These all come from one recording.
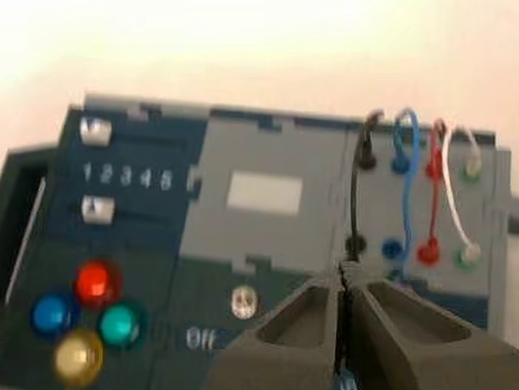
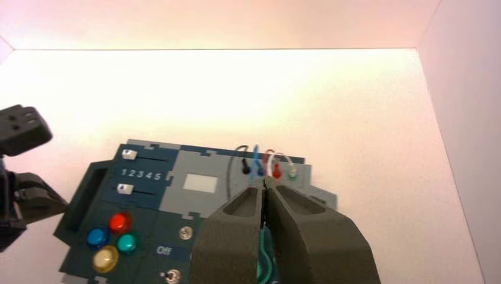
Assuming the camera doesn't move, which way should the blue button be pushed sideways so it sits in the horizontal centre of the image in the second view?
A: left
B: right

B

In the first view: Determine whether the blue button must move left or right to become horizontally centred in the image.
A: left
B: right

B

